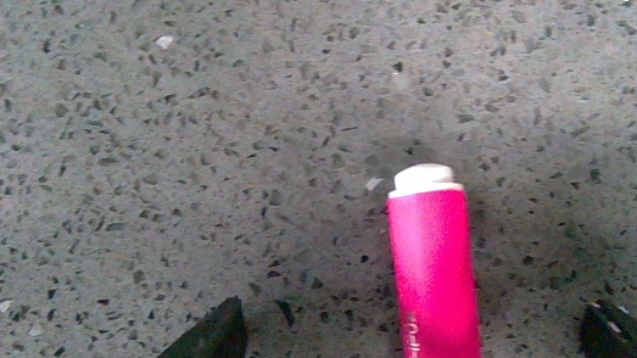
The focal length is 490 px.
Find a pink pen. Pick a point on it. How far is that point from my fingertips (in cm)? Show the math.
Where the fingertips would meet: pixel (403, 317), depth: about 10.0 cm
Pink pen: pixel (426, 207), depth: about 8.3 cm
Ahead = object depth - fingertip depth = 8.3 - 10.0 = -1.7 cm
Right of the fingertips: about 0.3 cm
Down from the fingertips: about -2.3 cm
Distance = sqrt(ahead^2 + right^2 + down^2) = sqrt((-1.7)^2 + 0.3^2 + (-2.3)^2) = 2.9 cm
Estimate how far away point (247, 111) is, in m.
0.100
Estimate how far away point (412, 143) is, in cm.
9.9
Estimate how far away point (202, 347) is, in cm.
8.6
